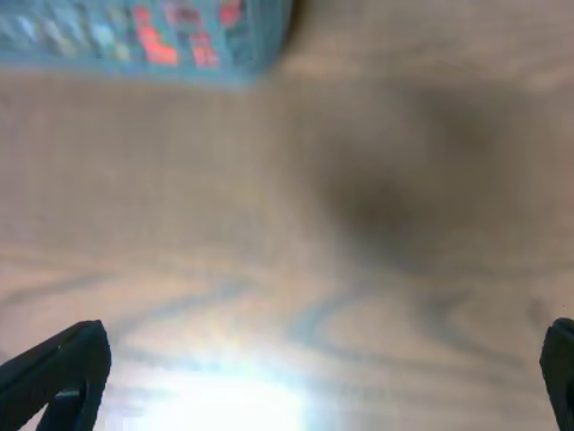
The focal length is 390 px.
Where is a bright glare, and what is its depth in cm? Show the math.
Pixel: (221, 402)
Edge pixels: (153, 403), (303, 403)
Size in the image = 303 − 153 = 150 px
True size ≈ 10.5 cm
Depth = focal length × true size / size in the image = 390 × 10.5 / 150 = 27.3 cm
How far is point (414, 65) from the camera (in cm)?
34.3
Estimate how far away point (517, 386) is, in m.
0.273
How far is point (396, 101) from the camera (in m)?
0.333
